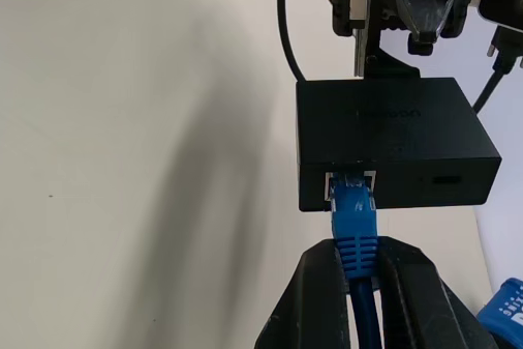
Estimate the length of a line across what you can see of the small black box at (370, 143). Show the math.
Actual span ≈ 6.0 cm
Endpoints: (298, 146), (490, 140)
Span in pixels = √((490 - 298)² + (146 - 140)²) = 192 px
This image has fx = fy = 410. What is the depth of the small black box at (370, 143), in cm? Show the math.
Distance = focal length · actual span / span in pixels = 410 · 6.0 / 192 = 12.8 cm
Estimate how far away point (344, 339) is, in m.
0.07
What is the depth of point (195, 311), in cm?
18.0
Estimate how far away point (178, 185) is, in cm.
20.3
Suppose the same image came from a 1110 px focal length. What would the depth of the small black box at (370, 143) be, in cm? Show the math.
Distance = focal length · actual span / span in pixels = 1110 · 6.0 / 192 = 34.7 cm
